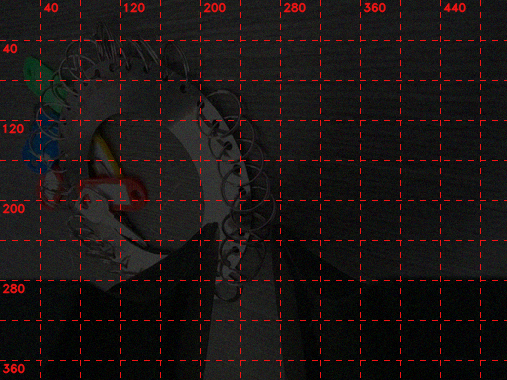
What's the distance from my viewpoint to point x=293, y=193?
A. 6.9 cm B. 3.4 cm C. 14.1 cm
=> C.
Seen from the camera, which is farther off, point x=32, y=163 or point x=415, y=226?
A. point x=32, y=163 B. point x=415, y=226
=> A.
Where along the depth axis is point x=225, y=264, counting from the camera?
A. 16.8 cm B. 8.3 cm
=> A.
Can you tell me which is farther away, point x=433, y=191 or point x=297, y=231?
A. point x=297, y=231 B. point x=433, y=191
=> A.
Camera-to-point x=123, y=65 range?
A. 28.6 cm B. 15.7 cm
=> B.
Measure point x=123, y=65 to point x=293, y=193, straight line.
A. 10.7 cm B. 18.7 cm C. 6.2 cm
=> A.
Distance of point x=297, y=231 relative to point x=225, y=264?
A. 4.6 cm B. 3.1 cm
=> A.
